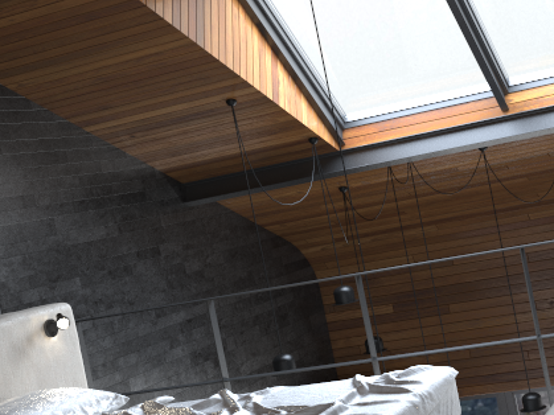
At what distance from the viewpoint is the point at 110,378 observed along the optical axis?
26.7 feet

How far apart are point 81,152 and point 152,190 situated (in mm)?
887

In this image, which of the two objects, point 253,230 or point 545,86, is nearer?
point 545,86

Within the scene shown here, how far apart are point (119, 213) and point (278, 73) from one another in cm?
157

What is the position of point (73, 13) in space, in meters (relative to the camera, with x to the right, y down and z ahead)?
(-1.15, -1.10, 6.80)

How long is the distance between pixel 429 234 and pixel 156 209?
113 inches

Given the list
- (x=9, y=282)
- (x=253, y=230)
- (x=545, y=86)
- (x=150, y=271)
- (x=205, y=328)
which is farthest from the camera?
(x=253, y=230)

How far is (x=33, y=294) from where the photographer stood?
7.58 metres

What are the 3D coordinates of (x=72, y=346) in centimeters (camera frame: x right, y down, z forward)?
(-96, 66, 561)

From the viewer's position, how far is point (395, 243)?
35.8 feet

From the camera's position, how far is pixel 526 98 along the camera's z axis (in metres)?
8.29

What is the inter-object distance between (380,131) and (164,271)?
76.8 inches

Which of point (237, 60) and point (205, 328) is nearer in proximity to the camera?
point (237, 60)

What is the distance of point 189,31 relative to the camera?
712cm

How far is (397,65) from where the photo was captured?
27.6ft

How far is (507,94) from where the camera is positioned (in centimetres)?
837

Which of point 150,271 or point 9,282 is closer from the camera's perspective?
point 9,282

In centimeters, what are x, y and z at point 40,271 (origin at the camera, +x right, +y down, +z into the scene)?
(-151, 41, 767)

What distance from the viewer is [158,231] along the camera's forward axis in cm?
902

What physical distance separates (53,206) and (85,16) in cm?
158

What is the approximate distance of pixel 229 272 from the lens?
32.5 feet

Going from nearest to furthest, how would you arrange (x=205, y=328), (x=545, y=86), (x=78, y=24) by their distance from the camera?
(x=78, y=24) → (x=545, y=86) → (x=205, y=328)

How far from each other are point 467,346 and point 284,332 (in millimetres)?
4611
